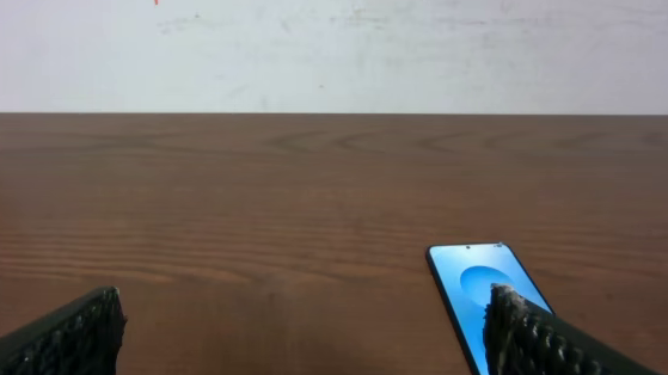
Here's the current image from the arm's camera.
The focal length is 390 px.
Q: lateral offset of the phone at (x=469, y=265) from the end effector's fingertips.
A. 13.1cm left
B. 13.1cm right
B

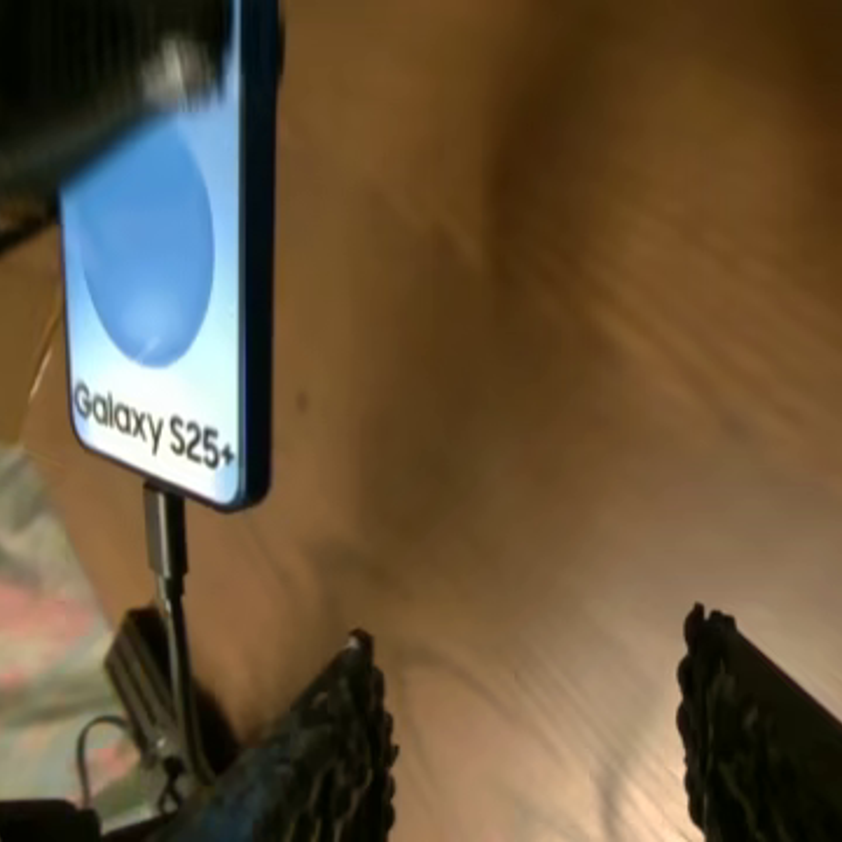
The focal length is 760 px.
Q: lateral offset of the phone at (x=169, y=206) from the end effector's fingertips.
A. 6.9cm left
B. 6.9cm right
A

